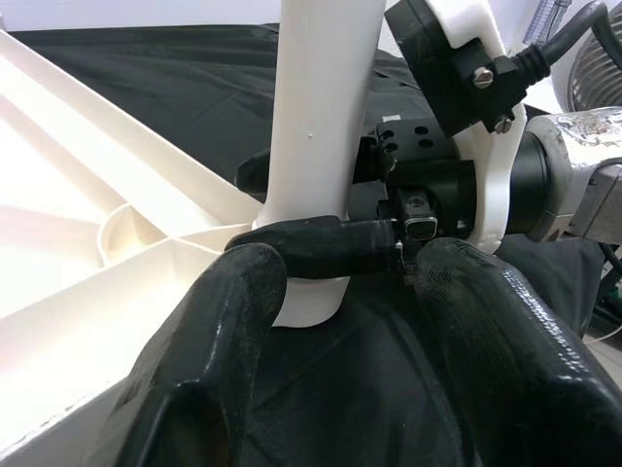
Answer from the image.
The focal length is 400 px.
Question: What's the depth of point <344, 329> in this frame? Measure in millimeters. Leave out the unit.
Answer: 196

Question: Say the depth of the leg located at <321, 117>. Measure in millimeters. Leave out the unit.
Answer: 135

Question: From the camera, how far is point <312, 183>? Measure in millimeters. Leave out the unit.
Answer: 149

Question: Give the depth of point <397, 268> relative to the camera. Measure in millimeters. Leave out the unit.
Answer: 145

